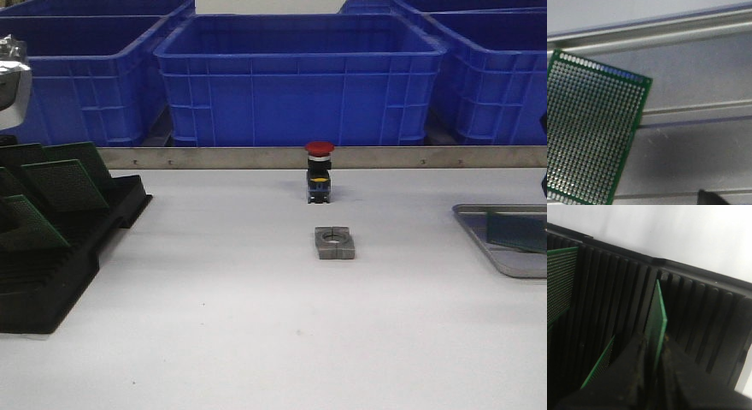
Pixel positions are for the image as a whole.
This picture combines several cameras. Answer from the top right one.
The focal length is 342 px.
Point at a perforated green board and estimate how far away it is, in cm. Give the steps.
Pixel: (580, 139)
Edges: (556, 200), (604, 63)
Span in the image = √((604 - 556)² + (200 - 63)²) = 145 px
Physical span ≈ 7.9 cm
Depth = focal length · physical span / span in the image = 342 · 7.9 / 145 = 18.6 cm
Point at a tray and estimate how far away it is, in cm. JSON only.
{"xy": [736, 59], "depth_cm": 17.3}
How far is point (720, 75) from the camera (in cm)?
17.4
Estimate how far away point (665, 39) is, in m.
0.179
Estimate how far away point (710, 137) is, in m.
0.174
